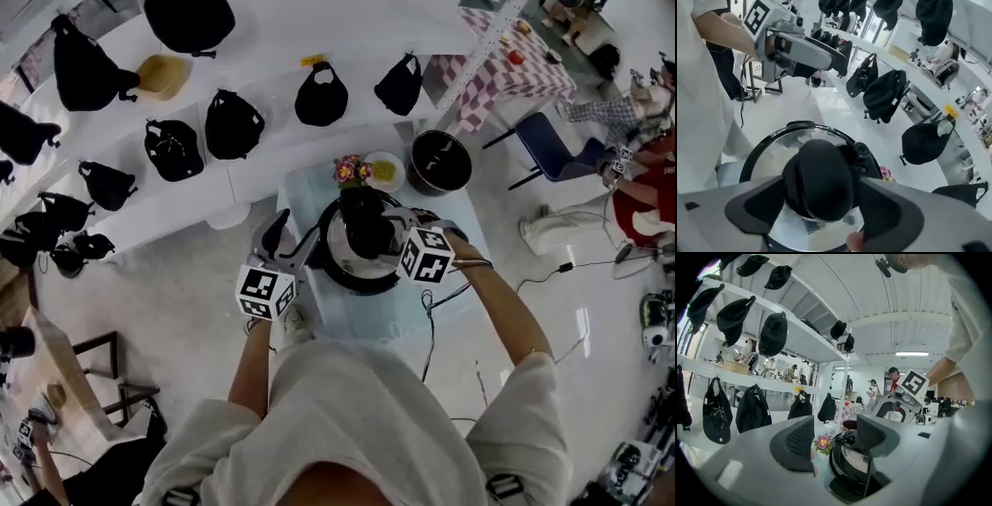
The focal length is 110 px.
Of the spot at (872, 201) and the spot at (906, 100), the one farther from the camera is the spot at (906, 100).
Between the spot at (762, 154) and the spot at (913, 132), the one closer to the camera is the spot at (762, 154).
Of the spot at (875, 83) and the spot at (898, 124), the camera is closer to the spot at (875, 83).
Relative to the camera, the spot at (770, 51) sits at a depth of 5.5 inches.
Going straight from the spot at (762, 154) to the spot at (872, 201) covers 6.6 inches.
